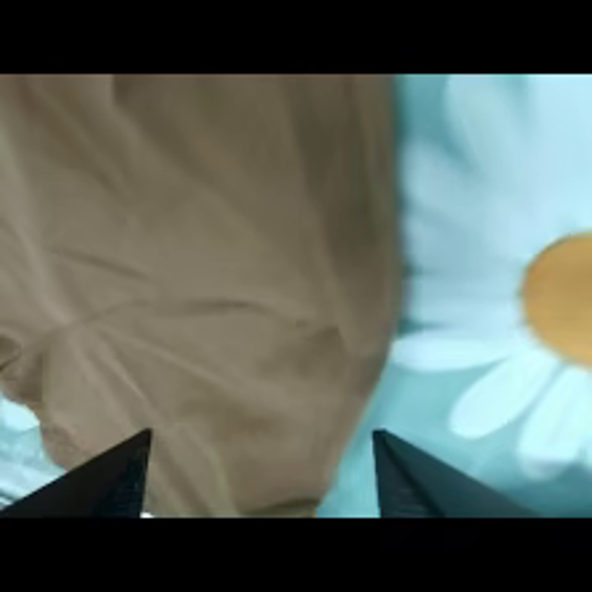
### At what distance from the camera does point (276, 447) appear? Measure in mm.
It's about 253 mm away.

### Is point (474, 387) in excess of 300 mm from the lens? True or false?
False

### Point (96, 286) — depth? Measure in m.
0.256 m or so.

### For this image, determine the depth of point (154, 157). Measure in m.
Maybe 0.199 m.

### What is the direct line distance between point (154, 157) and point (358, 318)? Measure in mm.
Close to 85 mm.

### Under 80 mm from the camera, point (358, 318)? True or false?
False

